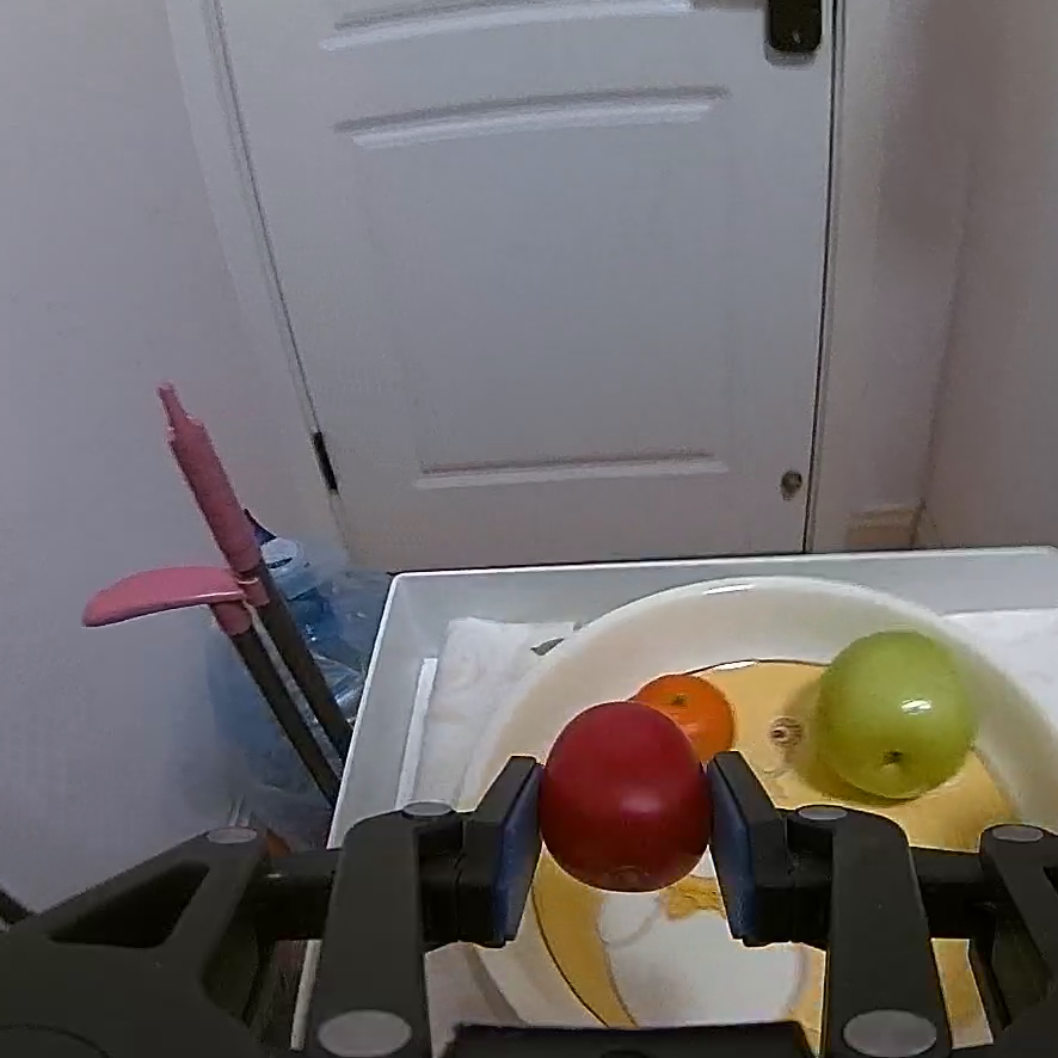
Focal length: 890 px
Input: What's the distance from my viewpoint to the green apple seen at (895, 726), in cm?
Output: 25.8 cm or so.
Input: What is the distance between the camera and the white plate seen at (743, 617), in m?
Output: It's roughly 0.325 m from the lens.
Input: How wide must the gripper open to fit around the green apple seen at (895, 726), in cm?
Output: About 5.0 cm, judging by the image.
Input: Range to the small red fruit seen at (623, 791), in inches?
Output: About 5.4 in.
